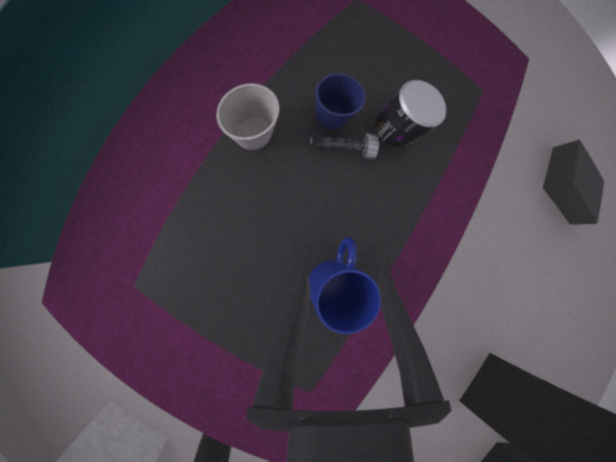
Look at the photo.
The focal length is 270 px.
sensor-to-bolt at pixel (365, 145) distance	38.9 centimetres
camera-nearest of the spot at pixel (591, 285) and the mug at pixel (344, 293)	the mug at pixel (344, 293)
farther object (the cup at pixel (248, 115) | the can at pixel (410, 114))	the cup
